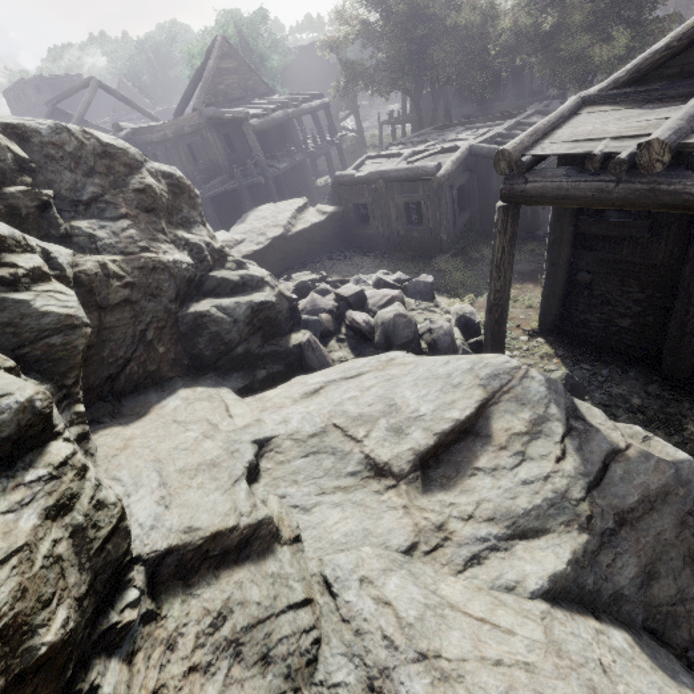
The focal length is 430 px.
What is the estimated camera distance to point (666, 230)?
7.50 meters

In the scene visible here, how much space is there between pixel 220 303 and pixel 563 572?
6622mm

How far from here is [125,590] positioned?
3.54 m

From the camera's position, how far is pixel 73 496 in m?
3.14

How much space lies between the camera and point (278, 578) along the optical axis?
4.37m

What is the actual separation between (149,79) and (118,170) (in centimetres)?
5611

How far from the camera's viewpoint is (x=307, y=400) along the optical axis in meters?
7.03

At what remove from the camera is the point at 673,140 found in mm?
5323

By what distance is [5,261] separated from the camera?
4143 millimetres

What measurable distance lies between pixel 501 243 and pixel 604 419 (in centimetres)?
346

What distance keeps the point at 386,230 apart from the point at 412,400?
1121 cm

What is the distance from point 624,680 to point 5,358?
240 inches

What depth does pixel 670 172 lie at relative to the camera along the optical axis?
5451mm

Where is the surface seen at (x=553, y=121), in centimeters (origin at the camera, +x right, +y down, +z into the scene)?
(364, -397, 740)

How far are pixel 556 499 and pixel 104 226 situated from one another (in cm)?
734

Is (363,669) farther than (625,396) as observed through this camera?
No

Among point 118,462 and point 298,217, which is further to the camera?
point 298,217

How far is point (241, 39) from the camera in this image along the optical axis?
3327 centimetres

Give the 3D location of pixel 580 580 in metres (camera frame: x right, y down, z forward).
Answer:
(2.57, 2.56, 4.78)

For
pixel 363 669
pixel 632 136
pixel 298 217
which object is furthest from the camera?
pixel 298 217

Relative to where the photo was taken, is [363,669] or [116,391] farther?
[116,391]

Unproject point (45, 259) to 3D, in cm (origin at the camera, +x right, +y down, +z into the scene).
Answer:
(-349, -102, 488)

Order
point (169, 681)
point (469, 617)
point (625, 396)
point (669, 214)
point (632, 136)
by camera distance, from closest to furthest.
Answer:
point (169, 681) → point (469, 617) → point (632, 136) → point (669, 214) → point (625, 396)
